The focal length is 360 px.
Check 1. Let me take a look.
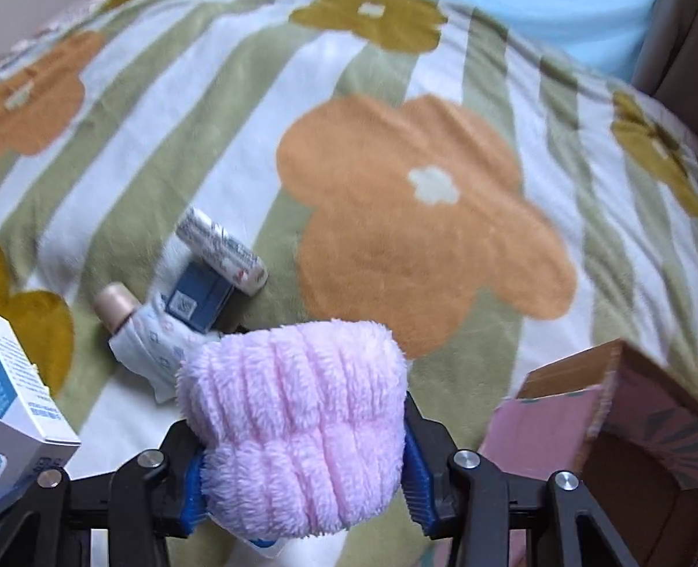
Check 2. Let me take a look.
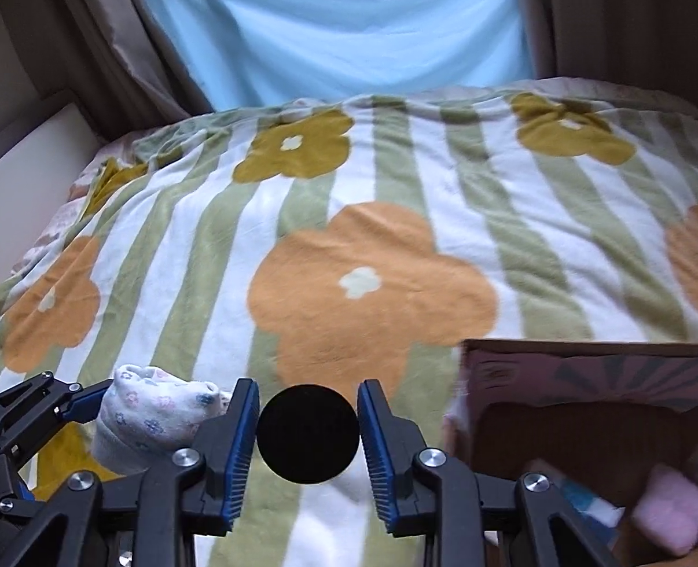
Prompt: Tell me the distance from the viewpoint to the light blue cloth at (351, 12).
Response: 0.809 m.

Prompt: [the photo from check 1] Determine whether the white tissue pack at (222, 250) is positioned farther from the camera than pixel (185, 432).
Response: Yes.

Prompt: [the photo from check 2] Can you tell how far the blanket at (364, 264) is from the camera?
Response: 0.407 m.

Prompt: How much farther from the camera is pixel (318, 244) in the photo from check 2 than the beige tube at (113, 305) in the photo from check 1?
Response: 0.227 m.

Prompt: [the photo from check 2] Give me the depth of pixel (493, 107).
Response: 0.615 m.

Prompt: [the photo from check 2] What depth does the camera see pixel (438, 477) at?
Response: 0.069 m.

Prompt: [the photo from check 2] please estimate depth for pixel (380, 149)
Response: 0.597 m.

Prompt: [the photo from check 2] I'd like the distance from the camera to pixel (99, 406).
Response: 0.148 m.

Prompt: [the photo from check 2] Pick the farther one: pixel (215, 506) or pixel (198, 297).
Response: Pixel (198, 297).

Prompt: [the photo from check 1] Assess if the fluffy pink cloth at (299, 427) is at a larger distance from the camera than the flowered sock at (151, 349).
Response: No.

